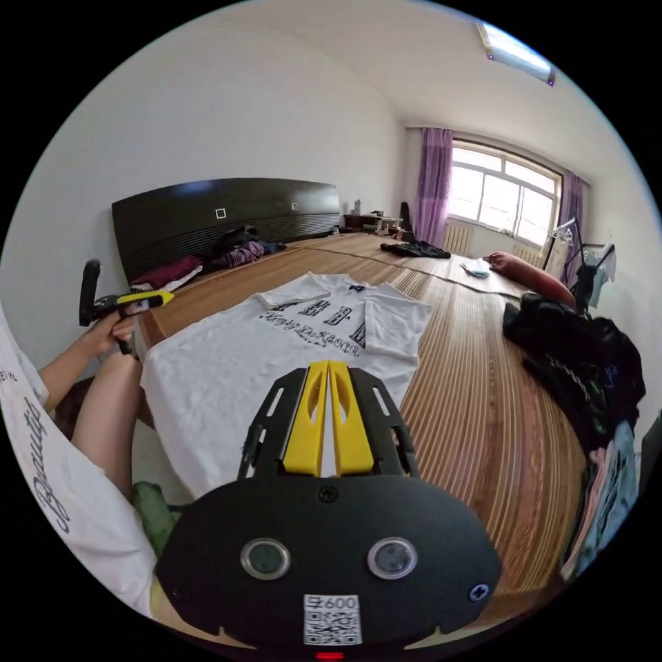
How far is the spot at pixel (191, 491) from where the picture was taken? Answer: 0.243 m
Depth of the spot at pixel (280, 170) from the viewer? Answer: 1.710 m
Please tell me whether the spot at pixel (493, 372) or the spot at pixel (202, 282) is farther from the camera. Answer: the spot at pixel (202, 282)
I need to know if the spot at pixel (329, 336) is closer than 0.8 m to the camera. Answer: yes
